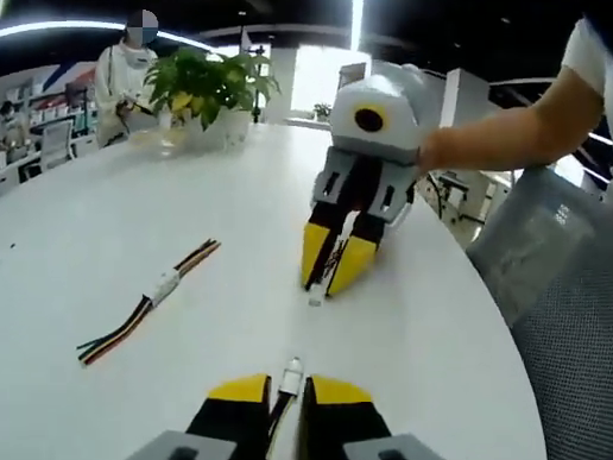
- What distance is the small white plug @ (x=292, y=377) from the camera at?
- 11.4 centimetres
- What's the range from the camera to the potted plant @ (x=206, y=89)?
- 52.8 centimetres
- I want the one farther from the camera, the spot at pixel (x=378, y=157) or the spot at pixel (x=427, y=243).
- the spot at pixel (x=427, y=243)
